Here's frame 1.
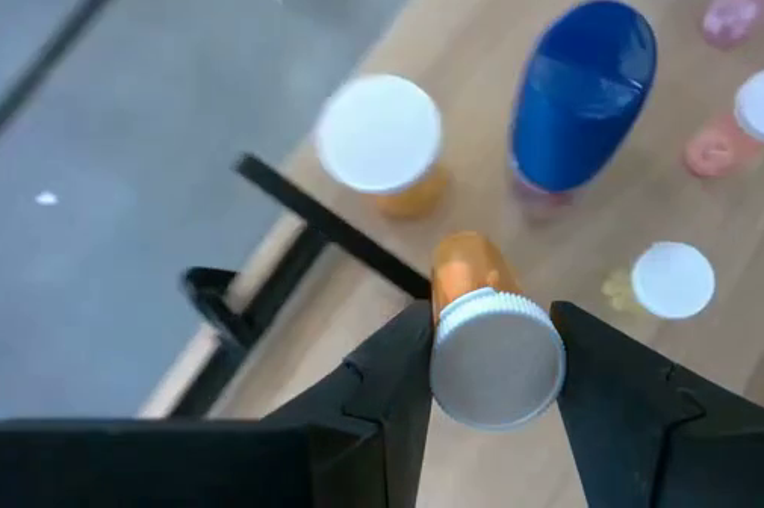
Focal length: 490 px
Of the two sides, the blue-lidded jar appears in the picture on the right.
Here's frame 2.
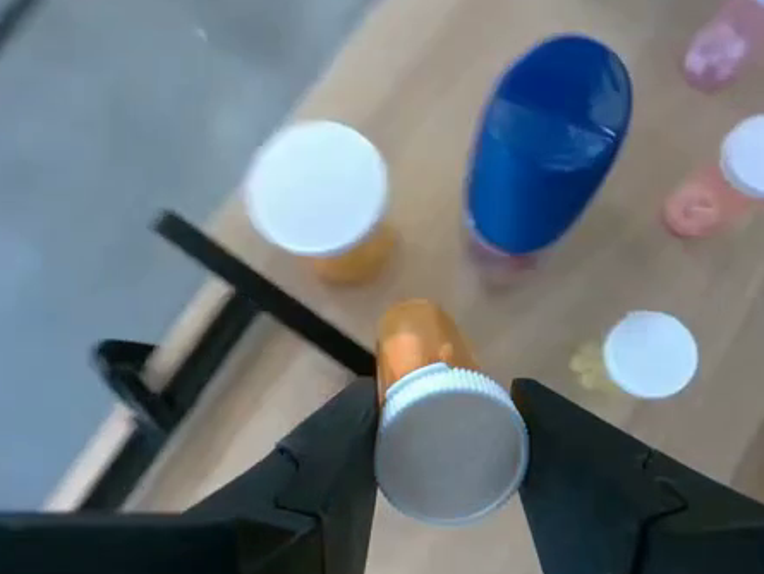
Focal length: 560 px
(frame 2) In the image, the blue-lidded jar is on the right.
